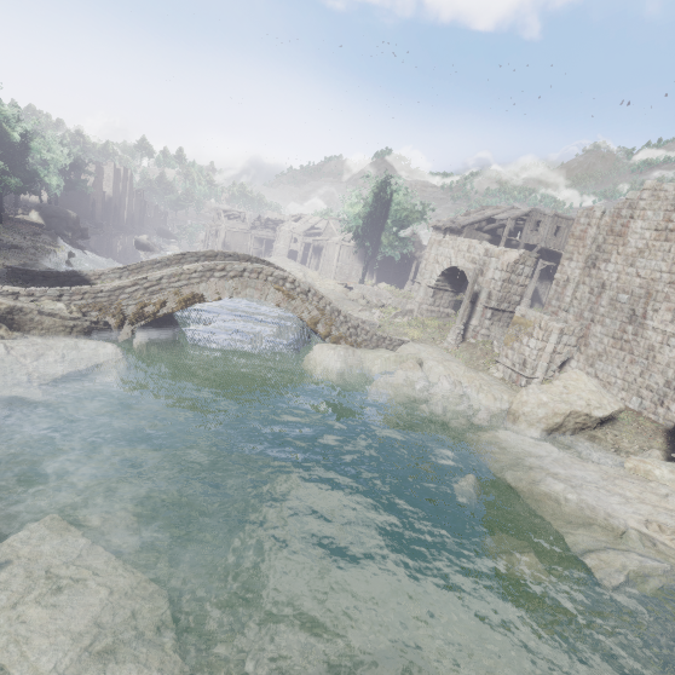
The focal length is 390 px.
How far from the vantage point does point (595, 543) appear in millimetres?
9917

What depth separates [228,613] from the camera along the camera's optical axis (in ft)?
24.0

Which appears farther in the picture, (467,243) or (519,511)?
(467,243)

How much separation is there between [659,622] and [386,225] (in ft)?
136

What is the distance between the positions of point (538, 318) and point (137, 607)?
1878 cm

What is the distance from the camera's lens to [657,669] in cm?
742

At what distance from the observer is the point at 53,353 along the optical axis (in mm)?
13379

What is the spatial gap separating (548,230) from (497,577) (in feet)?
105

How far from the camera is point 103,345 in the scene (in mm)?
14767

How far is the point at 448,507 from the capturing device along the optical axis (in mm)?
11347

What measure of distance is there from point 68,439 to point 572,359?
21610 mm

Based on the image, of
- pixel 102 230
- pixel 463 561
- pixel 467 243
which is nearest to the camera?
pixel 463 561

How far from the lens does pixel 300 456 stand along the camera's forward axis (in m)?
12.9

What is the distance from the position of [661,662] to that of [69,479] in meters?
13.5

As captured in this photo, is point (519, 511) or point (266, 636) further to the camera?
point (519, 511)

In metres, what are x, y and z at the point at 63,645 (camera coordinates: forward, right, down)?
(5.98, -4.20, 4.72)

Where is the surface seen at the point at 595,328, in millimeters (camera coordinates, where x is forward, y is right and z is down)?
(18864, 12714, -444)

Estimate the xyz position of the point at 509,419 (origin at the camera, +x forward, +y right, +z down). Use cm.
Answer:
(1569, 704, 333)

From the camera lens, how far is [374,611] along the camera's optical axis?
7.93m

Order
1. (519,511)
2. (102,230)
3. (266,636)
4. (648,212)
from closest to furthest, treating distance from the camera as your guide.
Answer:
(266,636) < (519,511) < (648,212) < (102,230)

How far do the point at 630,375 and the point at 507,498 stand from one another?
396 inches

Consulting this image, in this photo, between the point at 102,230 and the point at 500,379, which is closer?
the point at 500,379

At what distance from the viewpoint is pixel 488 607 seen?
8.35 metres
